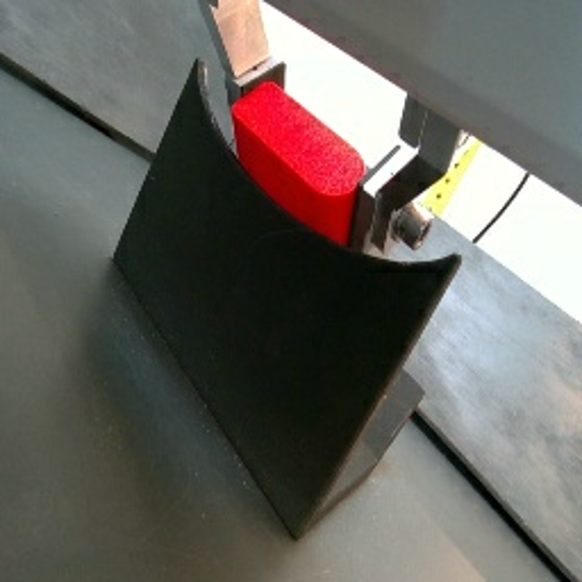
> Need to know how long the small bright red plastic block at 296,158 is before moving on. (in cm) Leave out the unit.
5.1
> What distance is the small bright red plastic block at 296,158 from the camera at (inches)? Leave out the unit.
4.4
